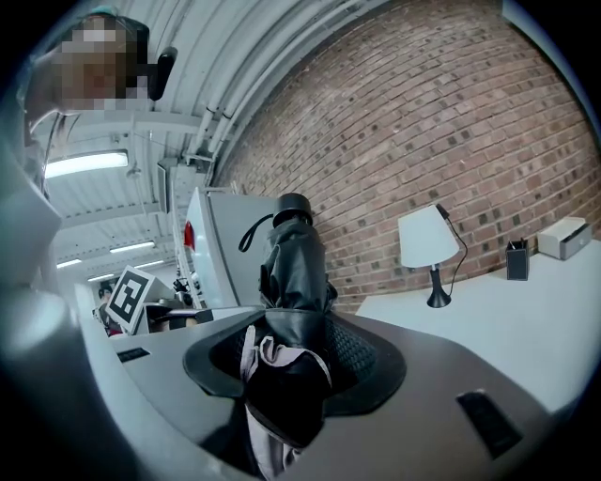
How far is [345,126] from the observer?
25.55 inches

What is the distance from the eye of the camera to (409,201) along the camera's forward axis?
1.763 feet

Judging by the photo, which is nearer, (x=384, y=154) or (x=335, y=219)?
(x=384, y=154)

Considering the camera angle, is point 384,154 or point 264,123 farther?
point 264,123

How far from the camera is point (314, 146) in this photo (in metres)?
0.797

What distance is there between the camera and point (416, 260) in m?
0.381

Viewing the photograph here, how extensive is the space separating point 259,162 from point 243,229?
2.692 feet

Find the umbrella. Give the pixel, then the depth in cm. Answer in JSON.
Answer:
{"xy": [294, 272], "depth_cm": 10.3}

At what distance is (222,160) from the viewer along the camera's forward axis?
1.640 metres

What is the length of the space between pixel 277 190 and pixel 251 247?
1.940 ft

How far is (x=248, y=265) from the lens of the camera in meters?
0.625

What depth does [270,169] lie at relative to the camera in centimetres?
107.7

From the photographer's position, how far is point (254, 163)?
3.972 feet

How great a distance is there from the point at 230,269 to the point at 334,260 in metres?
0.582

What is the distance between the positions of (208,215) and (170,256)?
5609mm

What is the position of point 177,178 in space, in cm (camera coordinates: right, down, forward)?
(-162.3, -84.3, 148.9)

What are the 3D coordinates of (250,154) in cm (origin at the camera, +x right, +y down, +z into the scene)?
(-47.1, -84.0, 122.9)

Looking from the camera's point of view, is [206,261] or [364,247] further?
[364,247]
